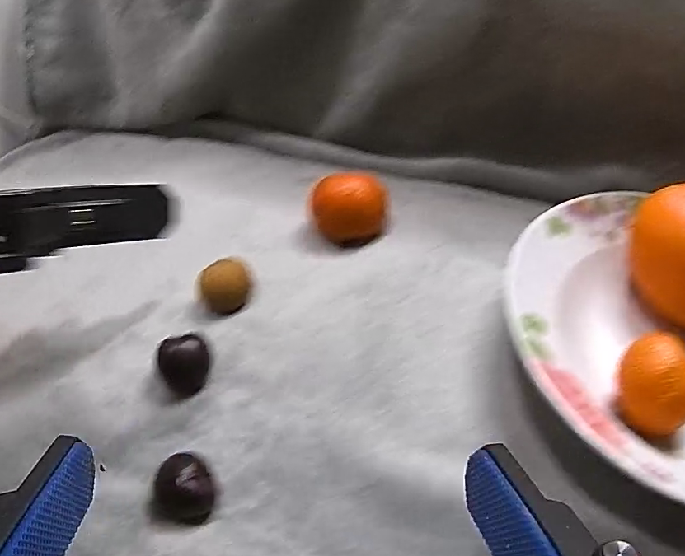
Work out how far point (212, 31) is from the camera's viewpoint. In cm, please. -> 31 cm
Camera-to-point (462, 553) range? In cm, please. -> 14 cm
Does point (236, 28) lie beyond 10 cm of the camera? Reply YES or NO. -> YES
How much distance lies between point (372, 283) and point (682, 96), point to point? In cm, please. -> 20 cm
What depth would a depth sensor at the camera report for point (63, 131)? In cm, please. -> 42 cm
